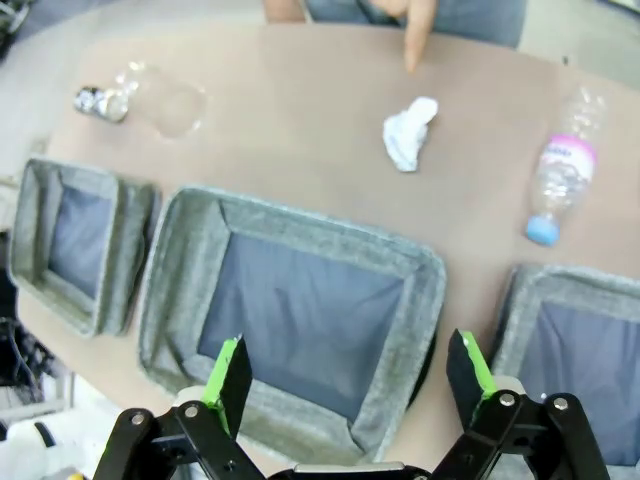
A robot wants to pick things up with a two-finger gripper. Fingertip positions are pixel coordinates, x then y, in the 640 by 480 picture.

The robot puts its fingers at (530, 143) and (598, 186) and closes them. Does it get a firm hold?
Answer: Yes

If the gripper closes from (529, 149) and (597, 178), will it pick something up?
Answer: Yes

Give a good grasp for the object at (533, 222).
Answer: [[533, 145], [596, 179]]

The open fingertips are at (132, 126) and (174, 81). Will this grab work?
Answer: No

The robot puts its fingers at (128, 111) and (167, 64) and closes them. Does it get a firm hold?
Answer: Yes

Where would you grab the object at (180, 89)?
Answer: [[124, 112], [170, 65]]

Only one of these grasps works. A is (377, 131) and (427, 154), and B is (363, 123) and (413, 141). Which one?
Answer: A

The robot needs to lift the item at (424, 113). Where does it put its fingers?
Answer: [[379, 126], [433, 146]]

